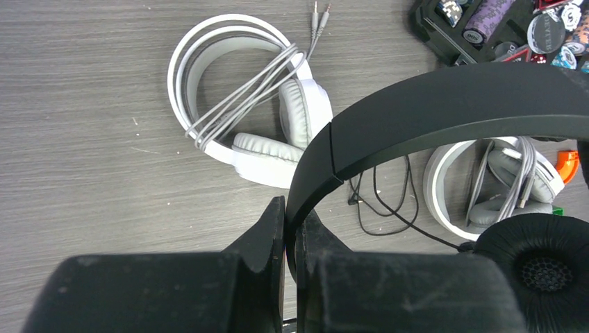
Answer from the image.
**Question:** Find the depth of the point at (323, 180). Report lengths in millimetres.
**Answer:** approximately 88 millimetres

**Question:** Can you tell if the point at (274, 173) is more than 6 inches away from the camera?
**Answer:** yes

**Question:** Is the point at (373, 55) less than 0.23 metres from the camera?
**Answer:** no

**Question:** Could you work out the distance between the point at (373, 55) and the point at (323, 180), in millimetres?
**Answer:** approximately 417 millimetres

